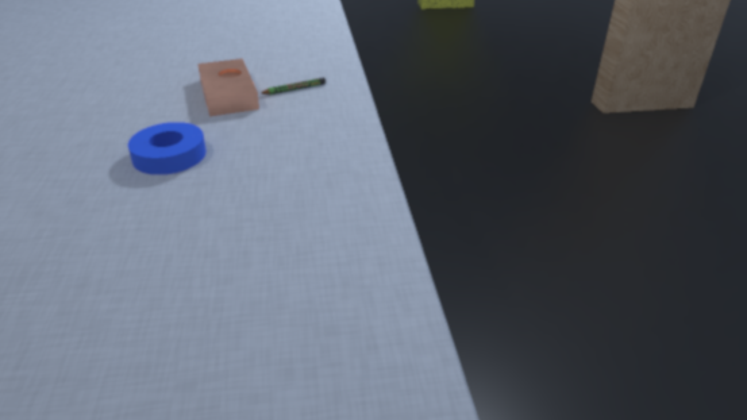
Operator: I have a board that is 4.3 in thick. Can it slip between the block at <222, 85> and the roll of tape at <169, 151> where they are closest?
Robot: No
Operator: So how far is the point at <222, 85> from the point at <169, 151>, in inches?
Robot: 5.6 in
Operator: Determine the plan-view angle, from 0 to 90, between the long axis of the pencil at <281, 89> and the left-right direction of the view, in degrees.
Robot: 27 degrees
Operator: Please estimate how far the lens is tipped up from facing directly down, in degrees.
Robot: 53 degrees
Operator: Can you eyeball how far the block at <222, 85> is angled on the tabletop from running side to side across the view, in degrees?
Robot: 70 degrees
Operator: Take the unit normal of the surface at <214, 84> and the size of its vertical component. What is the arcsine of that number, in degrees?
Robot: 89 degrees
